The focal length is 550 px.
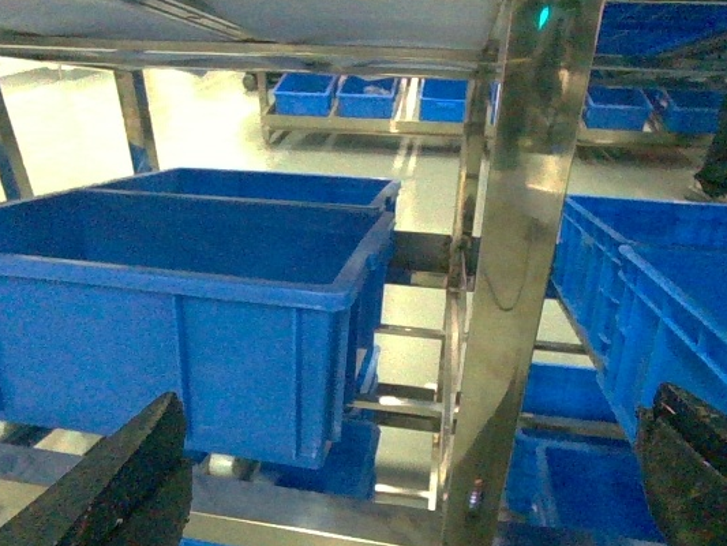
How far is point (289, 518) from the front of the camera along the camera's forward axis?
0.435 metres

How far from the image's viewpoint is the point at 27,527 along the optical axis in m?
0.068

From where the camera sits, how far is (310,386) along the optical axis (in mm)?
451

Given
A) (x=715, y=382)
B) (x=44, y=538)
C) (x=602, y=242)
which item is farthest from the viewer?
(x=602, y=242)

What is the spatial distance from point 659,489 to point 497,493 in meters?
0.295

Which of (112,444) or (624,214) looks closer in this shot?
(112,444)

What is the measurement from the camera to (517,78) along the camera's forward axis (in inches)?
9.78

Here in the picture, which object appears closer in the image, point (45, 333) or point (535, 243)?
point (535, 243)

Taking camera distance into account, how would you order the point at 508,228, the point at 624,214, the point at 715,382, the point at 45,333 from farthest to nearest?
the point at 624,214, the point at 45,333, the point at 715,382, the point at 508,228

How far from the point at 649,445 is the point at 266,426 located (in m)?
0.407

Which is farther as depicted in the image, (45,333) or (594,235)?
(594,235)

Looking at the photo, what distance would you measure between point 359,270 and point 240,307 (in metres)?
0.100

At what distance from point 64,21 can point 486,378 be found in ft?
1.453

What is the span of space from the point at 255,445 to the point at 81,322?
0.181 meters

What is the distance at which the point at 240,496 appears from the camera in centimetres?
45.3

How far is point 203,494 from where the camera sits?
454mm

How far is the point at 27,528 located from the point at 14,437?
1.825 ft

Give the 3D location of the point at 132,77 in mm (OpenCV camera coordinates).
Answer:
(-429, -365, 1041)

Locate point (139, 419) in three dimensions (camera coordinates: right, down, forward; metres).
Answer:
(-0.039, 0.026, 0.096)

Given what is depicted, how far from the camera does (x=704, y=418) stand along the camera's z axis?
0.280ft

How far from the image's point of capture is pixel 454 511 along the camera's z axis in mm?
384

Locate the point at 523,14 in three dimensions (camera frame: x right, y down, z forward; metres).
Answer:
(0.068, -0.110, 0.235)

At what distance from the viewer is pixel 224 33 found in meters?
0.501
